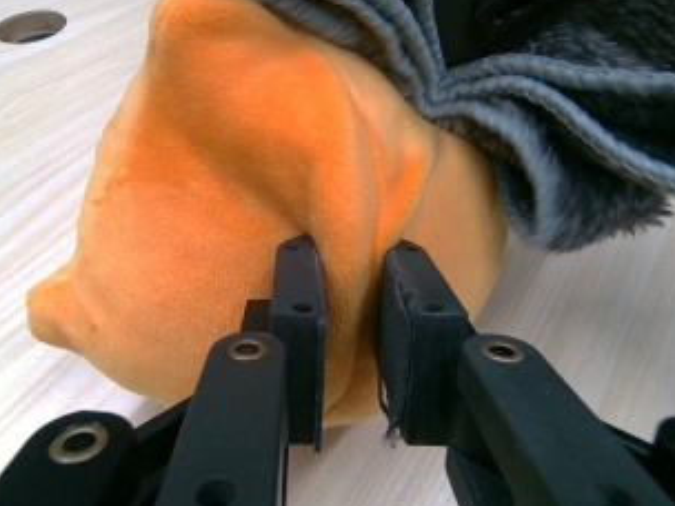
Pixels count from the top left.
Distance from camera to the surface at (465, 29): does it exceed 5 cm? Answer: Yes
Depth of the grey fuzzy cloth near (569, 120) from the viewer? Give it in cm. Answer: Its depth is about 12.2 cm.
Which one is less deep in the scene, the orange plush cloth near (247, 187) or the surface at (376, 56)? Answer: Pretty sure it's the orange plush cloth near (247, 187).
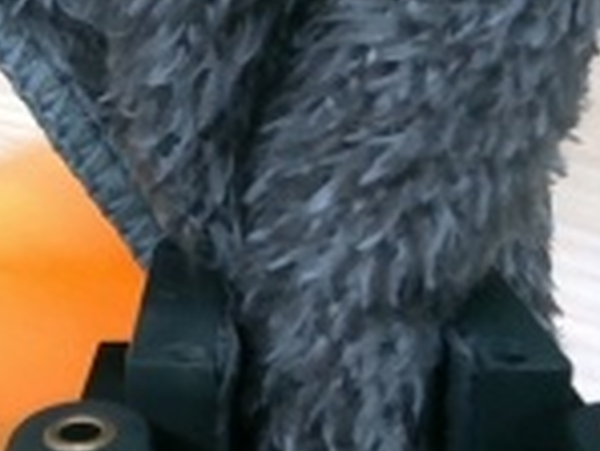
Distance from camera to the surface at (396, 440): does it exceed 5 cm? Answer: Yes
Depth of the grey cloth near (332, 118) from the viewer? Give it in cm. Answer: Its depth is about 8.1 cm.
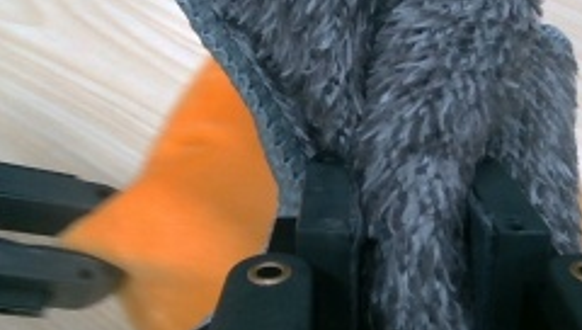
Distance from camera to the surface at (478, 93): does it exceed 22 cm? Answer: No
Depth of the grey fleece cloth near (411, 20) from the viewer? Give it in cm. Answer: Its depth is about 9.4 cm.
